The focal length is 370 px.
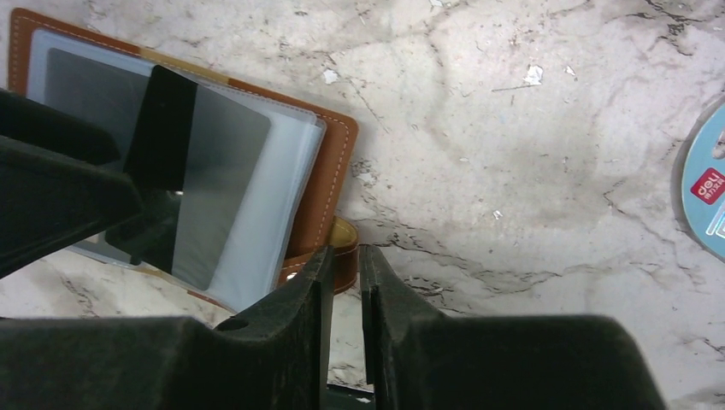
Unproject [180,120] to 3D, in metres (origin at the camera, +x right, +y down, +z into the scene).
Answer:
(-0.075, -0.036, 0.149)

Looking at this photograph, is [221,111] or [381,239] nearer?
[221,111]

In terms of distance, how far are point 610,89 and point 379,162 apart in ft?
0.317

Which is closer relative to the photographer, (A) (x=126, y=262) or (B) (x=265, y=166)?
(B) (x=265, y=166)

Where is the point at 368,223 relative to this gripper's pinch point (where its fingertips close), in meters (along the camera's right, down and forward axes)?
(0.008, -0.011, 0.020)

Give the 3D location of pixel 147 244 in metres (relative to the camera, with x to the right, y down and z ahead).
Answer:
(-0.099, 0.017, 0.167)

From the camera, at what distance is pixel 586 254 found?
0.534 feet

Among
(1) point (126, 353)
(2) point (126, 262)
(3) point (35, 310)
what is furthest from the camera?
(3) point (35, 310)

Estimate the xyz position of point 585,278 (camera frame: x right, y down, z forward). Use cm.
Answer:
(9.9, 3.2, 16.6)

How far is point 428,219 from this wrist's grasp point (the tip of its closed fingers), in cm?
4.1

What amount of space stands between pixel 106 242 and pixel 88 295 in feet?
0.152

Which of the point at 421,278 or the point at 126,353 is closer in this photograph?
the point at 126,353

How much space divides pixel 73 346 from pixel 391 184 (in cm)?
13.8

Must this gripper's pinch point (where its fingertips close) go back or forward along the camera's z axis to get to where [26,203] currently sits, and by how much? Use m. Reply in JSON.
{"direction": "back", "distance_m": 0.053}

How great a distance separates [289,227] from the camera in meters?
0.152

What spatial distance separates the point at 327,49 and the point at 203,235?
0.095m

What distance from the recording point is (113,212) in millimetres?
111

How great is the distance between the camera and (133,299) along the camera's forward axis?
193mm

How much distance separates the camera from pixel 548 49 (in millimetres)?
144

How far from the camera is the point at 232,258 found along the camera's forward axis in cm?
16.0

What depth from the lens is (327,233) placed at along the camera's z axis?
15.9 cm

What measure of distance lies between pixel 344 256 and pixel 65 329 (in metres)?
0.126

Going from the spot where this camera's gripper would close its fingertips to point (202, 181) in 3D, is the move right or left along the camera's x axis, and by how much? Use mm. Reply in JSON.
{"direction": "left", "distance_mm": 61}

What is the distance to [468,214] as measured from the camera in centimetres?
16.4

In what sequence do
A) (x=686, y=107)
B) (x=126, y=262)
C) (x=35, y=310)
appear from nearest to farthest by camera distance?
(x=686, y=107), (x=126, y=262), (x=35, y=310)

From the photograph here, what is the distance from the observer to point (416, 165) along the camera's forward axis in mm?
161

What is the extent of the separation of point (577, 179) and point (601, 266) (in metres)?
0.042
